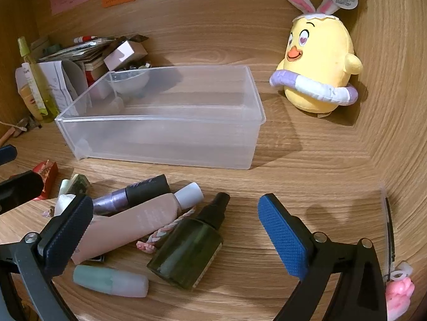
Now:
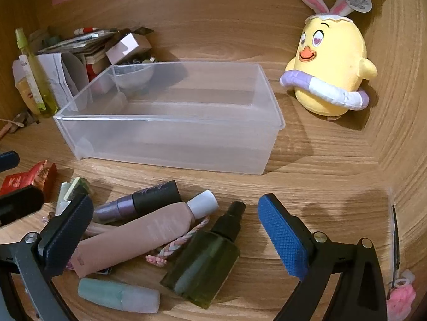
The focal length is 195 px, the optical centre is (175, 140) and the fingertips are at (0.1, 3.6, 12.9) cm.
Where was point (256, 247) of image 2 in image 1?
[241, 237]
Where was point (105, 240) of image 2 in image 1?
[98, 229]
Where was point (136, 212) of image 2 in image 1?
[128, 204]
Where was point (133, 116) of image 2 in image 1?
[126, 116]
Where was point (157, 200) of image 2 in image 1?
[147, 192]
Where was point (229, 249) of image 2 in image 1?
[212, 235]
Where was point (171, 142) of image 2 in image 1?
[162, 139]
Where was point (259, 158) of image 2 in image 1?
[246, 154]
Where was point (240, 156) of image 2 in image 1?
[228, 153]
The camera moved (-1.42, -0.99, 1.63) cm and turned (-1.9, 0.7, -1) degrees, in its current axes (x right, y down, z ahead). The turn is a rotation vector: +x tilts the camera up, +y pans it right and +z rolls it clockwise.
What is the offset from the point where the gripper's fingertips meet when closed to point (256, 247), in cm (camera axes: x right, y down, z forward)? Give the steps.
Match in image 1: (241, 237)
Lens distortion: too large to triangulate
Depth by eye ≈ 14.6 cm
Right of the camera ≈ 7.3 cm
Down from the camera ≈ 9.6 cm
Offset = (right, down, depth) − fingertips = (7.3, 9.6, 14.6) − (0.1, 3.6, 12.9) = (7.2, 6.0, 1.7) cm
Would closing now pinch that exact spot? no
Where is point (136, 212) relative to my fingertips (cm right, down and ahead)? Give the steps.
Match in image 1: (128, 204)
Lens distortion: small
Without the rotation = (128, 204) rotated by (1.9, -0.7, 1) degrees = (125, 196)
Disparity in y = 196 − 212 = -16 px
Pixels from centre = 196 − 140 = 56 px
Depth = (focal length × move down − pixels from centre × move ahead) ÷ disparity = (195 × (-0.99) − 56 × 1.63) ÷ (-16) = (-193.05 − 91.28) ÷ (-16) = -284.33 ÷ (-16) = 17.8 cm
Right of the camera ≈ -3.7 cm
Down from the camera ≈ 6.9 cm
Offset = (right, down, depth) − fingertips = (-3.7, 6.9, 17.8) − (0.1, 3.6, 12.9) = (-3.8, 3.3, 4.9) cm
Would closing now pinch that exact spot? no
